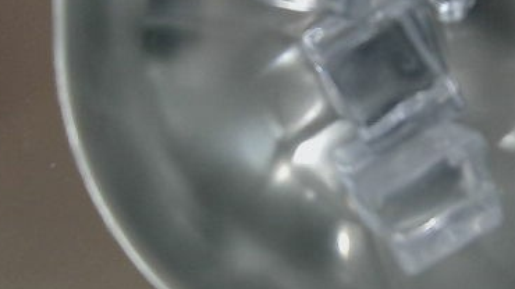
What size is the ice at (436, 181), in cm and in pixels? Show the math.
True span: about 2.7 cm
Opposite edges: (363, 218), (485, 158)
Apparent span = sqrt((485 - 363)^2 + (218 - 158)^2) = 136 px
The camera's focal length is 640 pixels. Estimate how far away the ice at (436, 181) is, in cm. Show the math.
Distance from the camera = focal length * true span / apparent span = 640 * 2.7 / 136 = 12.7 cm
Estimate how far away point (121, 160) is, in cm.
12.6
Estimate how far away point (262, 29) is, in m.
0.13
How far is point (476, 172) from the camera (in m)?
0.12
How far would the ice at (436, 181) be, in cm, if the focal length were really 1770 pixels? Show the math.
Distance from the camera = focal length * true span / apparent span = 1770 * 2.7 / 136 = 35.1 cm
